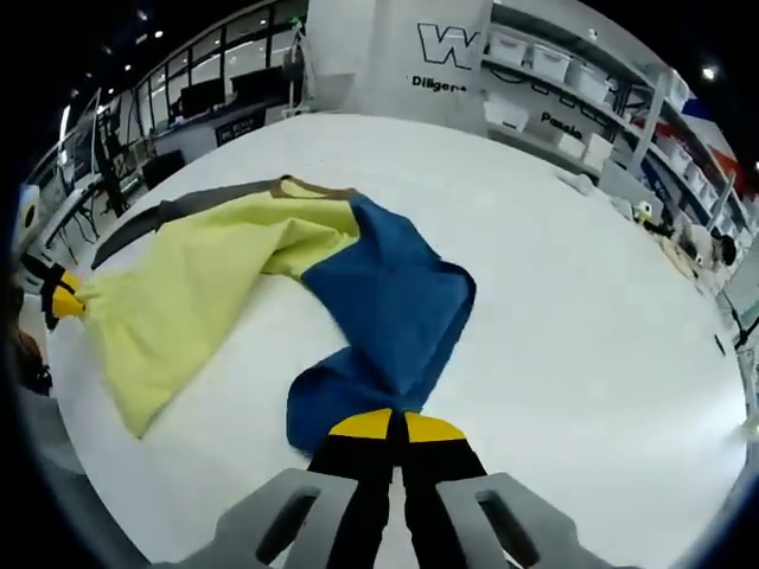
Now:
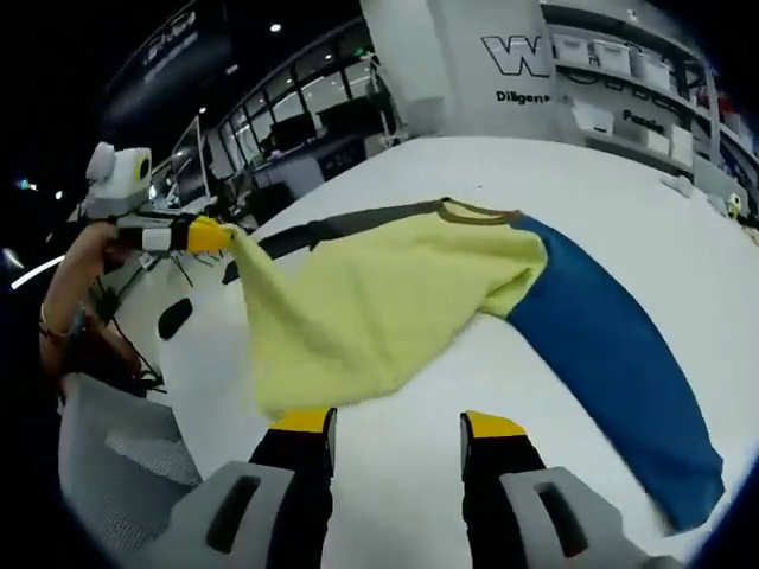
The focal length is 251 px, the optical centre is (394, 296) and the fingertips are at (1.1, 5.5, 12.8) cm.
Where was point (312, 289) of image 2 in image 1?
[144, 275]
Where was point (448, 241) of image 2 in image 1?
[267, 215]
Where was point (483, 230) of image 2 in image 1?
[301, 209]
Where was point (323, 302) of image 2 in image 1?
[145, 286]
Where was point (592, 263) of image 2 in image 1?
[410, 233]
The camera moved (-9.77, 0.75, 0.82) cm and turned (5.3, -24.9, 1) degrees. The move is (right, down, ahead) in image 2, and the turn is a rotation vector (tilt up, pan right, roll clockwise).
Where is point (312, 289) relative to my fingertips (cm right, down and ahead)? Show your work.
In image 1: (144, 275)
Lens distortion: too large to triangulate
Depth by eye ≈ 30.1 cm
Right of the camera ≈ -10.2 cm
Down from the camera ≈ -0.9 cm
From the fingertips = (right, down, depth) - fingertips = (-10.2, -0.9, 30.1) - (1.1, 5.5, 12.8) = (-11.3, -6.4, 17.3) cm
Between the fingers? no
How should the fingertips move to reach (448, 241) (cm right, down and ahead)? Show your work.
In image 1: (267, 215)
Lens distortion: too large to triangulate
Depth by eye ≈ 29.7 cm
Right of the camera ≈ 6.7 cm
Down from the camera ≈ -6.8 cm
From the fingertips = (right, down, depth) - fingertips = (6.7, -6.8, 29.7) - (1.1, 5.5, 12.8) = (5.6, -12.3, 16.9) cm
Between the fingers? no
